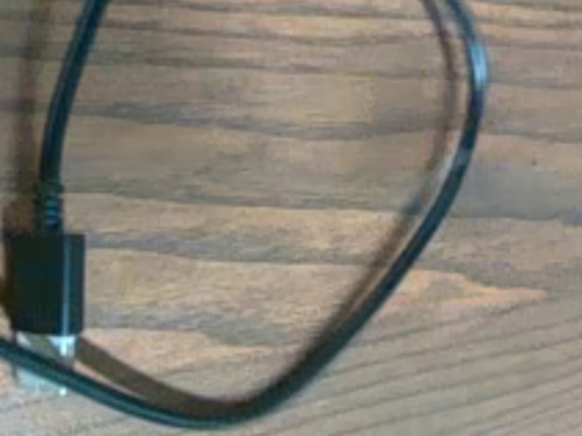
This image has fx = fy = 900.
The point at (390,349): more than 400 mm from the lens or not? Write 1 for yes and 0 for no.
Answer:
0
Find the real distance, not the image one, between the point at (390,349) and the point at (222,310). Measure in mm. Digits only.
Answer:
54
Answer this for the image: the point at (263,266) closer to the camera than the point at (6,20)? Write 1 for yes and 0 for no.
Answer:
0
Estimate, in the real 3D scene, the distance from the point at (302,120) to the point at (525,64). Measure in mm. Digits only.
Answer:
88
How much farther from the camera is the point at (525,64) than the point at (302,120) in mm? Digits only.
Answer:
50
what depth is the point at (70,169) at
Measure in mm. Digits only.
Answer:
196
